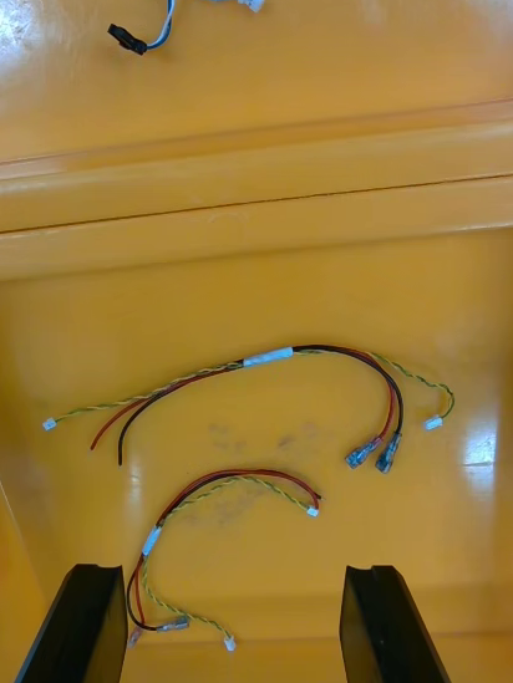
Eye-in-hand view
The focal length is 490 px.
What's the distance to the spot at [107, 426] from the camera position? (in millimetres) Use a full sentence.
Along the camera's viewing axis, the spot at [107, 426] is 250 mm out.

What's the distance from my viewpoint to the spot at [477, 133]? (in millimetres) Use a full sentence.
The picture puts the spot at [477, 133] at a depth of 136 mm.

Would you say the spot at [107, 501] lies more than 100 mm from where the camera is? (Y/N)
Y

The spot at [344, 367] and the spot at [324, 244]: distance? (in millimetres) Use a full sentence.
The spot at [324, 244] lies at a distance from the spot at [344, 367] of about 99 mm.

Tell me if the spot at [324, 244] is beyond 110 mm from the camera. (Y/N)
Y

